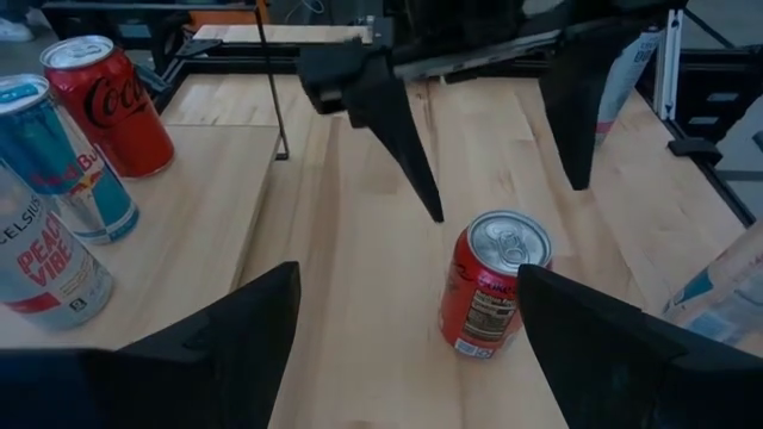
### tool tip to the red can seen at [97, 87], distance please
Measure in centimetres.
It's 35.3 centimetres.

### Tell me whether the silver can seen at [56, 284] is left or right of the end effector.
Easy: left.

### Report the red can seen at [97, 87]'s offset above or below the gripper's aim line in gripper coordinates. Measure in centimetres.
It's 4.9 centimetres up in the gripper's frame.

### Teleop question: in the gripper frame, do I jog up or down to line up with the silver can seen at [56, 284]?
Move down.

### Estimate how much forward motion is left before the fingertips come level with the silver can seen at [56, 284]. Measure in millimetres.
Around 130 millimetres forward.

